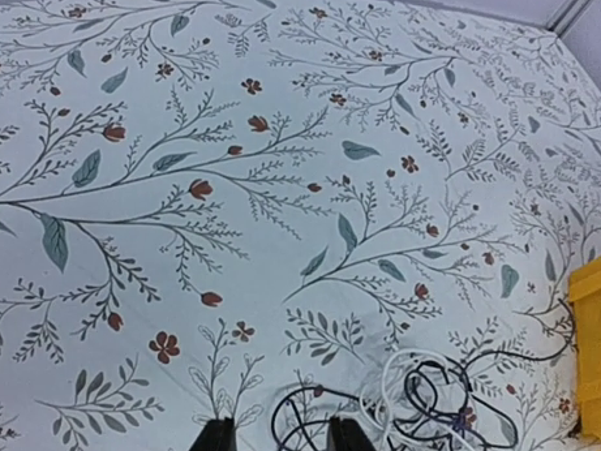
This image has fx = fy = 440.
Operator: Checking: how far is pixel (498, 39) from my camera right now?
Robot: 536 millimeters
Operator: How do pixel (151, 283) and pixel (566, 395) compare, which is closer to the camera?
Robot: pixel (151, 283)
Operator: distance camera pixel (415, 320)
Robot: 288 millimeters
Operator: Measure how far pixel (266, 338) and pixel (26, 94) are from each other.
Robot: 243 millimeters
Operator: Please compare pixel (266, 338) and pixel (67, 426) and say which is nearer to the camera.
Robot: pixel (67, 426)
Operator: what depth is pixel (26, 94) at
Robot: 273 millimeters
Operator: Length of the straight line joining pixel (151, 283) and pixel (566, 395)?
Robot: 323 millimeters
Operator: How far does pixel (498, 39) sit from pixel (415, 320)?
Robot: 449 millimeters
